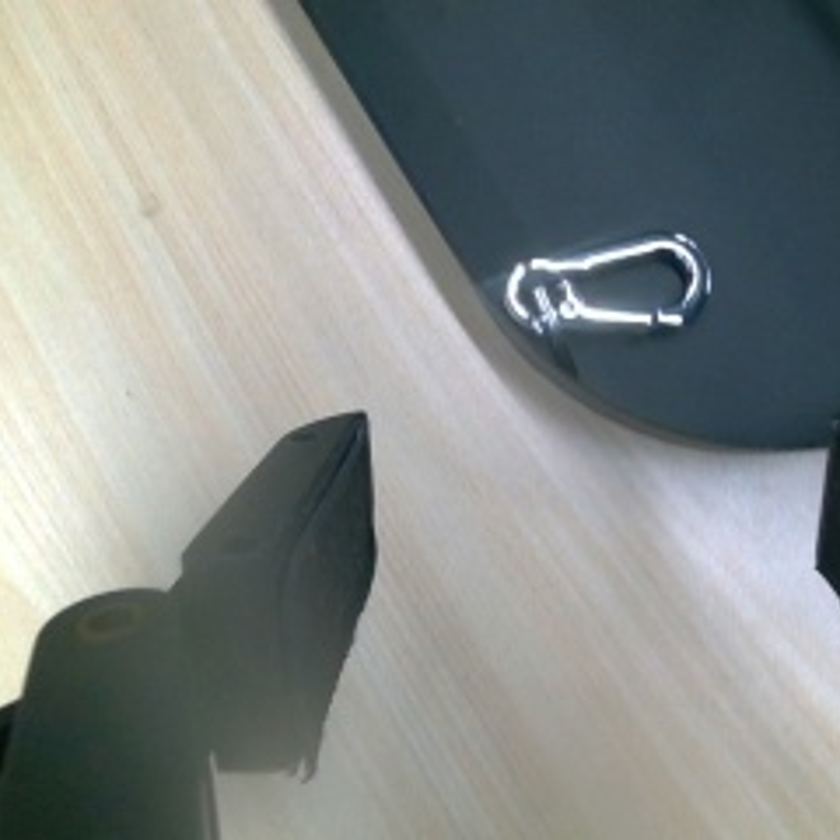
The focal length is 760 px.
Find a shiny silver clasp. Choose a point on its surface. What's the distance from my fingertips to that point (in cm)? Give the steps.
Where the fingertips would meet: at (591, 463), depth ≈ 11.2 cm
Shiny silver clasp: at (551, 306), depth ≈ 18.3 cm
Forward = object depth - fingertip depth = 18.3 - 11.2 = 7.1 cm
Right of the fingertips ≈ -0.4 cm
Down from the fingertips ≈ -3.4 cm
Distance = √(forward² + right² + down²) = √(7.1² + (-0.4)² + (-3.4)²) = 7.9 cm
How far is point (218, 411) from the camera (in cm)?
18.5
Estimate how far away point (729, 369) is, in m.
0.18
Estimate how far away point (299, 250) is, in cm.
18.8
